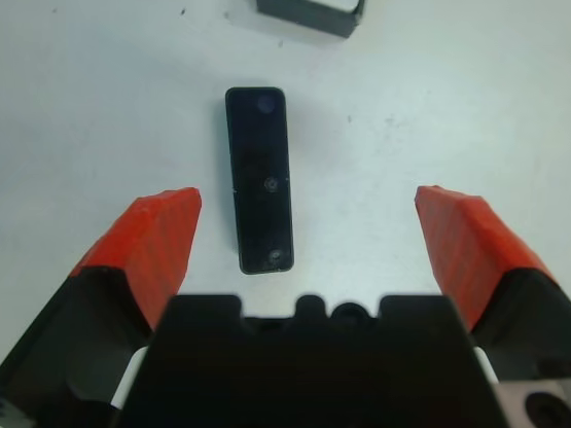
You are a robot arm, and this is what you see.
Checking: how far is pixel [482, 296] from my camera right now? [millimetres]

Depth: 78 mm.

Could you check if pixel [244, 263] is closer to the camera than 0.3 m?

Yes.

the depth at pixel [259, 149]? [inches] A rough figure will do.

Estimated at 6 in.

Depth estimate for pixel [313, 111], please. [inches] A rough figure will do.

I'd estimate 6 in.

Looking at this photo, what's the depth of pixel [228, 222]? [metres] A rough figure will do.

I'd say 0.16 m.

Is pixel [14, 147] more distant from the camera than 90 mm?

Yes.

